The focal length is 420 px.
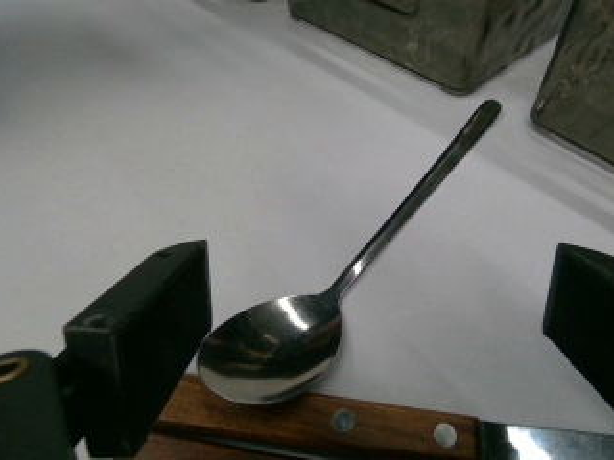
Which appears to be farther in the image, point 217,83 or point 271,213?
point 217,83

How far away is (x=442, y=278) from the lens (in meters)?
0.147

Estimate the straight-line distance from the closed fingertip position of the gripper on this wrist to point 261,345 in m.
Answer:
0.040

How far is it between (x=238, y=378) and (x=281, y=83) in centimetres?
17.5

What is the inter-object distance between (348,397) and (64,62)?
0.283 meters

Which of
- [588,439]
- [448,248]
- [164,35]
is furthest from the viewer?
[164,35]

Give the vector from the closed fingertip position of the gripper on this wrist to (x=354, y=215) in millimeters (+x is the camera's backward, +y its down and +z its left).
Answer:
(-58, -12, -3)

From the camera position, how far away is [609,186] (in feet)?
0.544

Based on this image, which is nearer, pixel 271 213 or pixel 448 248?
pixel 448 248

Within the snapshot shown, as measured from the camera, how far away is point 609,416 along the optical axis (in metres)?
0.113

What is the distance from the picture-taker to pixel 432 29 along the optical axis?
0.200 metres

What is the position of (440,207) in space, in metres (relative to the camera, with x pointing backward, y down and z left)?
(-0.168, -0.009, -0.055)

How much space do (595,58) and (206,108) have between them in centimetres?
18.3

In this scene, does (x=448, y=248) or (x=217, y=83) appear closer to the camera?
(x=448, y=248)

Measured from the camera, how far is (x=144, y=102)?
24.0cm

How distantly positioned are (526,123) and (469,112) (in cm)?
2.8

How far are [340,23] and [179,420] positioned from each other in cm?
22.9

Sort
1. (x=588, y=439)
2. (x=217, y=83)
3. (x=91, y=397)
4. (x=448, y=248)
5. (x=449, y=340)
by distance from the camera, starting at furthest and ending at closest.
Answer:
1. (x=217, y=83)
2. (x=448, y=248)
3. (x=449, y=340)
4. (x=588, y=439)
5. (x=91, y=397)

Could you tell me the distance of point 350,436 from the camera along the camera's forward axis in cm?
11.1

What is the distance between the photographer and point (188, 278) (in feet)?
0.262

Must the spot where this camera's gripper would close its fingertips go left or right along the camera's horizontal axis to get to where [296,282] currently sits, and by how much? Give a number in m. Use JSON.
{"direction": "left", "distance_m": 0.020}

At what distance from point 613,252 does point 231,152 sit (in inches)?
6.56

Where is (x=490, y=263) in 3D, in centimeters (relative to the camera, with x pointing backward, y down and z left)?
(-14.9, 1.2, -6.7)

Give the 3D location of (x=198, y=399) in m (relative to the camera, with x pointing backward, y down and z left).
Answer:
(-0.121, 0.048, 0.031)

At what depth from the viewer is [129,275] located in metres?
0.075

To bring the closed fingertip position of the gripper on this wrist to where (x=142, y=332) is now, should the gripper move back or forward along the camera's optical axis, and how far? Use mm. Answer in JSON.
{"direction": "back", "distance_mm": 46}

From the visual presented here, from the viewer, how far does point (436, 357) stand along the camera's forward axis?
5.10 inches
